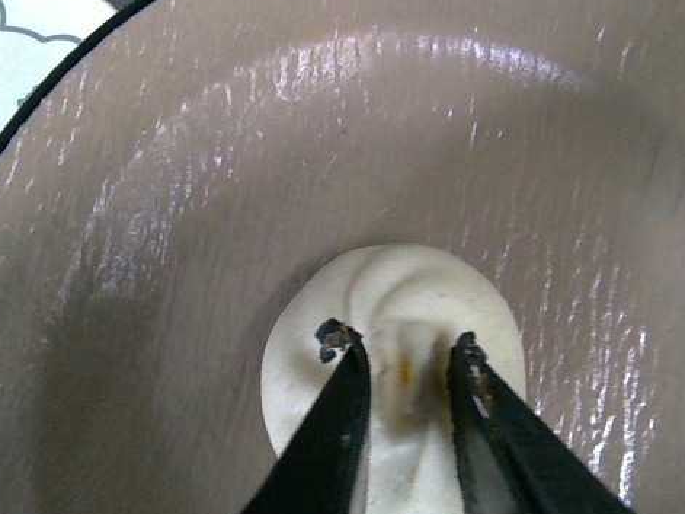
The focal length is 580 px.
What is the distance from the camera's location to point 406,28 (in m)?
0.145

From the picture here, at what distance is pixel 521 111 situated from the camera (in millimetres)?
141

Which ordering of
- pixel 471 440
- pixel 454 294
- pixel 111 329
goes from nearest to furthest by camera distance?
pixel 471 440 → pixel 454 294 → pixel 111 329

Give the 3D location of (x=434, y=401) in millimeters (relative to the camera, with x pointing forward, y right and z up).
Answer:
(94, 15, -23)

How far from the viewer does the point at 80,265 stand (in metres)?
0.149

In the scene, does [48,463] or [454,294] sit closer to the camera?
[454,294]

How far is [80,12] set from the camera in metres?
0.215

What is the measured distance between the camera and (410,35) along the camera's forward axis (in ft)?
0.478

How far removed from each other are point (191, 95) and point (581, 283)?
4.26 inches

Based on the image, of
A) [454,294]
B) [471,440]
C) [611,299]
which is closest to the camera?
[471,440]

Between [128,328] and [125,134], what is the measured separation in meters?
0.050

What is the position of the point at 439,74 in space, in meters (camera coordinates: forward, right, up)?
(0.146, 0.025, 0.046)

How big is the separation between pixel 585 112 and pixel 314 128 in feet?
0.220

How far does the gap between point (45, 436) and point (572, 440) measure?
0.392 feet

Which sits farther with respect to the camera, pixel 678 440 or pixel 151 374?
pixel 151 374

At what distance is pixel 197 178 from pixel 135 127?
21mm

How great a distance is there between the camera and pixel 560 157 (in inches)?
5.42

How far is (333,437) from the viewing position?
73 mm

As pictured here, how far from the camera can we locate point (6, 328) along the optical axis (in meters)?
0.141

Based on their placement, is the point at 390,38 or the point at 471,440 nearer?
the point at 471,440

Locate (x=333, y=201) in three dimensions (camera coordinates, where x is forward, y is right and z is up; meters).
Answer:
(0.151, -0.002, 0.014)

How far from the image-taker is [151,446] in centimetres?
14.2

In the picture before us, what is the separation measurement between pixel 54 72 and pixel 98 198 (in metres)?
0.035
